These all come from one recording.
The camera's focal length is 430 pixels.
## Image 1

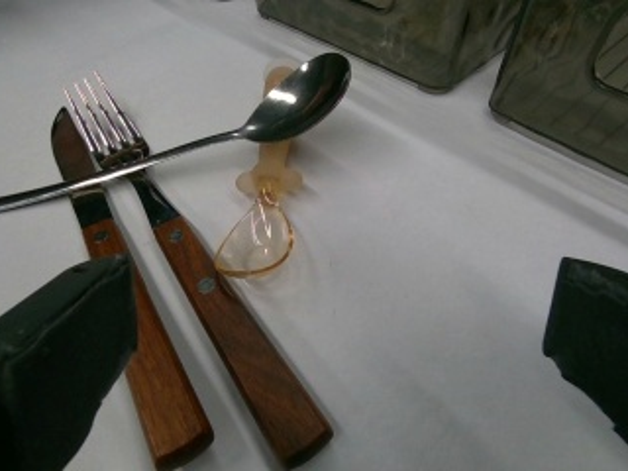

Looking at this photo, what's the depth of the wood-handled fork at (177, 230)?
Approximately 6.2 in.
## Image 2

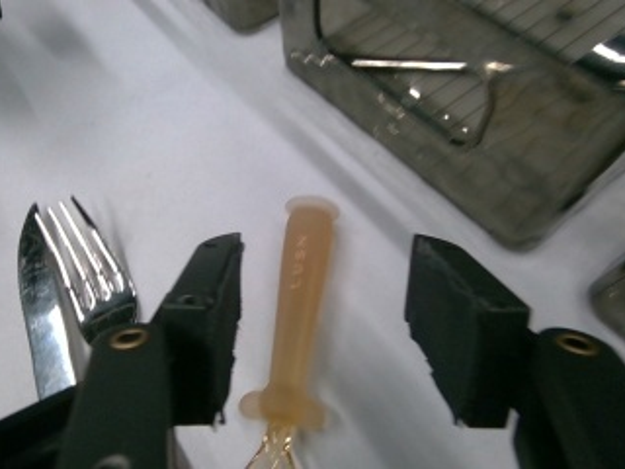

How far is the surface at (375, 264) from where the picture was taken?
6.4 in from the camera.
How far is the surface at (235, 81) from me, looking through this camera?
Roughly 8.6 in from the viewpoint.
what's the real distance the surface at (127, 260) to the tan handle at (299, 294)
About 3.0 in, straight-line.
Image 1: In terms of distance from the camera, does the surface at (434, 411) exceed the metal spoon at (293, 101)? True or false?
false
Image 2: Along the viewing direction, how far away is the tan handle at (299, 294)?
I'd say 5.6 in.
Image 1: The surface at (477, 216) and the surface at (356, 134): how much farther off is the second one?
I'd say 1.3 in.
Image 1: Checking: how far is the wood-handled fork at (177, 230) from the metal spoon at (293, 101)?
Roughly 2.6 in in a straight line.
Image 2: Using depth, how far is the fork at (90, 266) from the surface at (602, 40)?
Close to 10.2 in.
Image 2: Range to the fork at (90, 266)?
About 6.6 in.
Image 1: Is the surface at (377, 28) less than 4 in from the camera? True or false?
false
